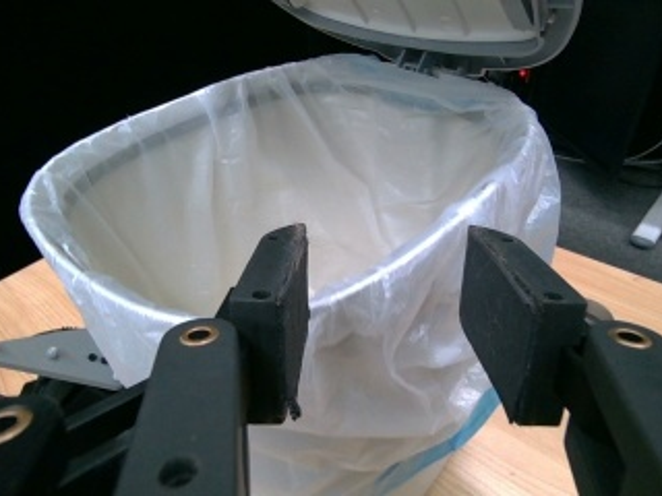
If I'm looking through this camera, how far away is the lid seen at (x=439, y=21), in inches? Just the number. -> 8.5
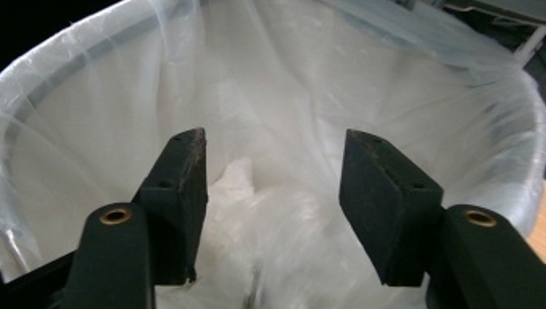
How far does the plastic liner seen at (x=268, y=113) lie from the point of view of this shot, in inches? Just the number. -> 11.2
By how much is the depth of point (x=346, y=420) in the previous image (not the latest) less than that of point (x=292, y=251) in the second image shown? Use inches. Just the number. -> 6.0
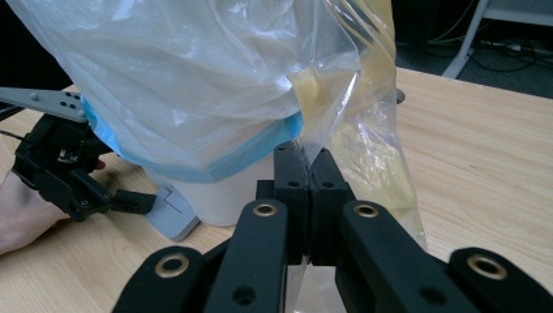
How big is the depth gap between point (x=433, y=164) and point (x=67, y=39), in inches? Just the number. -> 7.3
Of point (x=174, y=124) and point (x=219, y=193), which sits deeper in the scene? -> point (x=219, y=193)
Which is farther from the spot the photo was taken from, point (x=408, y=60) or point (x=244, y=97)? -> point (x=408, y=60)
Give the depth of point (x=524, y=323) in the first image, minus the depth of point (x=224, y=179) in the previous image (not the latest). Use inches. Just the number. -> -10.1
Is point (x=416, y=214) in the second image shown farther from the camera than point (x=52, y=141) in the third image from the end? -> no
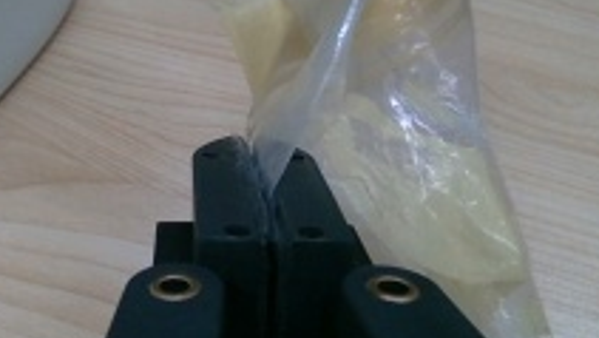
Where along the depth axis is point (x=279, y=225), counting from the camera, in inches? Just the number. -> 3.4
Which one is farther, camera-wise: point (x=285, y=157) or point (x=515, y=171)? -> point (x=515, y=171)
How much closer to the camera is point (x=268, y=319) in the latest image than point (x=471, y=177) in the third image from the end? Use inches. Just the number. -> 2.2
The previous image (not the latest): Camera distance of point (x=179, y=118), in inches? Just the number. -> 6.9
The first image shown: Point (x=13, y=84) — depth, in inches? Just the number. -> 32.5
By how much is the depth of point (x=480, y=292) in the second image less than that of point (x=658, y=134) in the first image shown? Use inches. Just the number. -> 60.2
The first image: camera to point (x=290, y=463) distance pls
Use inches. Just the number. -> 6.4
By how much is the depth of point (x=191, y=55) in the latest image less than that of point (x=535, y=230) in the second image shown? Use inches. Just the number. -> 5.1
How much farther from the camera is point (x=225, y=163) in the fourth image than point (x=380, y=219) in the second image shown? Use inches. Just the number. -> 0.9
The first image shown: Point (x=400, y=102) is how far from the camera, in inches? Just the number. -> 9.9
